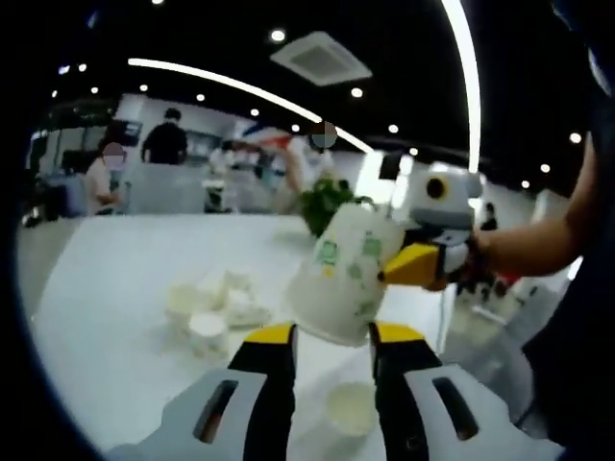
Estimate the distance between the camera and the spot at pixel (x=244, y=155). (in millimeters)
4694
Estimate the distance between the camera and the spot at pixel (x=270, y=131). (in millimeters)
5057
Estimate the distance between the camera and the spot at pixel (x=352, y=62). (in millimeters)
1633
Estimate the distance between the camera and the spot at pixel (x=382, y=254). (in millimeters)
121
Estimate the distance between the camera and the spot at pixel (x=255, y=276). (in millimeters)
538
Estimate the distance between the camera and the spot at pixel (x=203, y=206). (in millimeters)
1004
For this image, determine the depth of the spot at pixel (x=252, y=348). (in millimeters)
80
